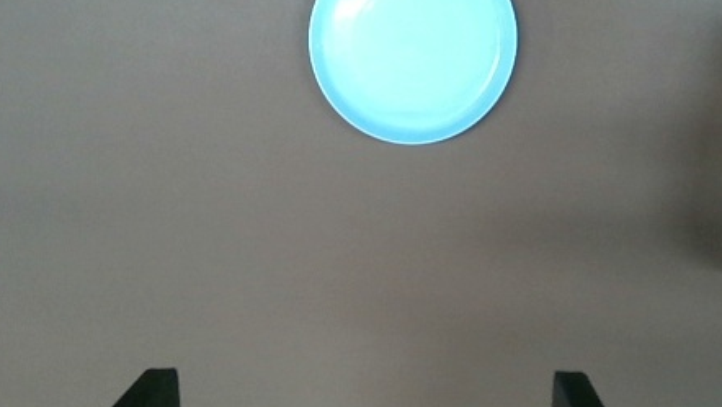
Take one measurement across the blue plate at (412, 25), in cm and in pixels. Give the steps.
Actual size ≈ 18.6 cm
Edge pixels: (309, 38), (516, 38)
Apparent size = 516 - 309 = 207 px
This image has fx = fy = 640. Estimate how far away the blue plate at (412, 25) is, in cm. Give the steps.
Depth = focal length × actual size / apparent size = 640 × 18.6 / 207 = 57.5 cm
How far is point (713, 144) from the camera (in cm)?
58.4
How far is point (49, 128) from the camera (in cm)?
61.6
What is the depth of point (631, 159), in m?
0.590
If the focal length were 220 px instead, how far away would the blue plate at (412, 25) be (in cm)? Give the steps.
Depth = focal length × actual size / apparent size = 220 × 18.6 / 207 = 19.8 cm
